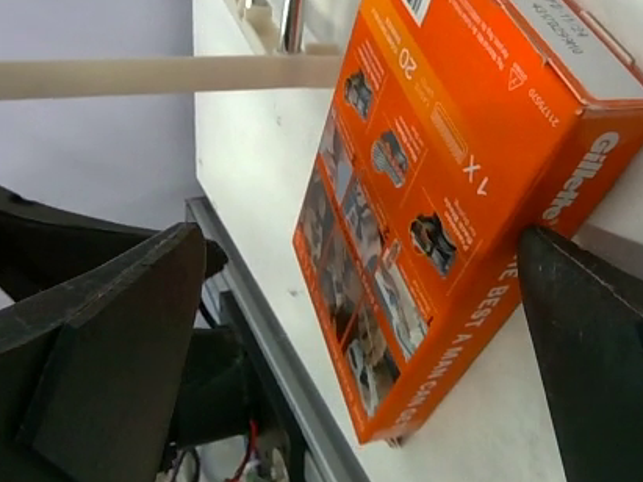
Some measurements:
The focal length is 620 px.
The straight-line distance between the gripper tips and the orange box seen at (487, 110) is 4cm.
